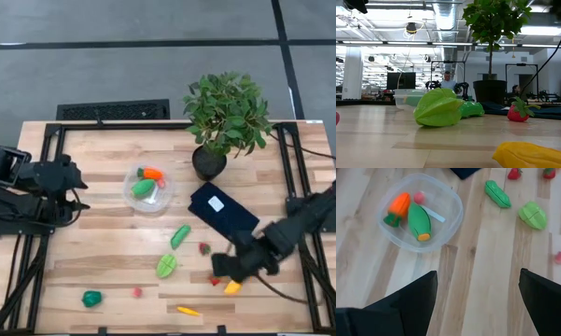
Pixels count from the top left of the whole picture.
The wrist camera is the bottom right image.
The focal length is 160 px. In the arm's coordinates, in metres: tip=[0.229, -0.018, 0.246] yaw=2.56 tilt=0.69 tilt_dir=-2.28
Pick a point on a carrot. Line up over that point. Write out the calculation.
Carrot: at (398, 206)
Going straight down, the gripper lands at: (455, 296)
Gap right in the image ≈ -0.134 m
Gap up in the image ≈ 0.189 m
Image right, in the arm's axes = (cos(yaw), sin(yaw)) = (cos(2.56), sin(2.56)) = (-0.836, 0.549)
Image up, in the arm's axes = (-sin(yaw), cos(yaw)) = (-0.549, -0.836)
Move = gap right · image right + gap up · image up = -0.134 · (-0.836, 0.549) + 0.189 · (-0.549, -0.836) = (0.008, -0.232) m
Goal = tip + move = (0.229, -0.018) + (0.008, -0.232) = (0.237, -0.250) m
Distance to move = √(0.008² + (-0.232)²) = 0.232 m
Lined up already (within 0.02 m)? 0.232 ≥ 0.02, so no
